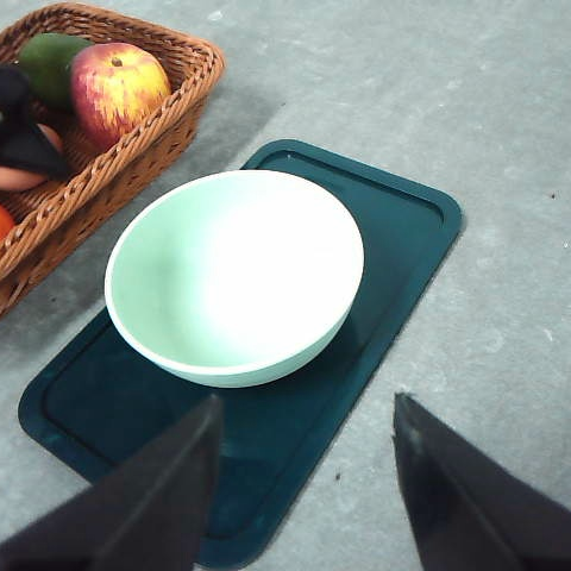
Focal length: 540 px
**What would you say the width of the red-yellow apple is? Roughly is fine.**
I'd put it at 3 in.

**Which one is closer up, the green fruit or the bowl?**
The bowl, I think.

